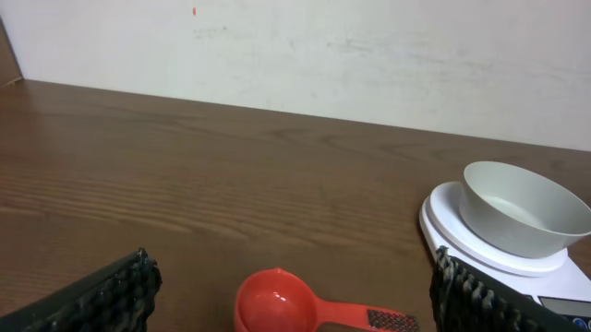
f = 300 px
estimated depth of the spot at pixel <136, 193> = 36cm
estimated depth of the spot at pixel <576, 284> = 29cm
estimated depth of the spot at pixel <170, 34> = 55cm
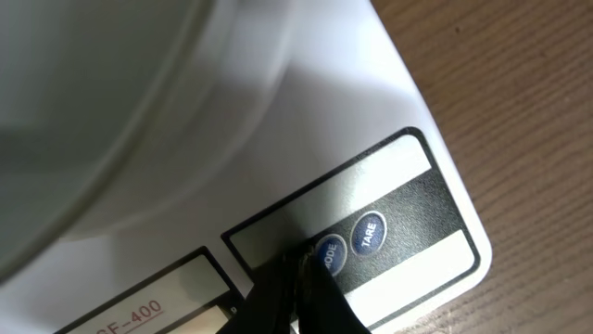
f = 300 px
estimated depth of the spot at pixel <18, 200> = 9cm
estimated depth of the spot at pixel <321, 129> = 9cm
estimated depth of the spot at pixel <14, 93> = 9cm
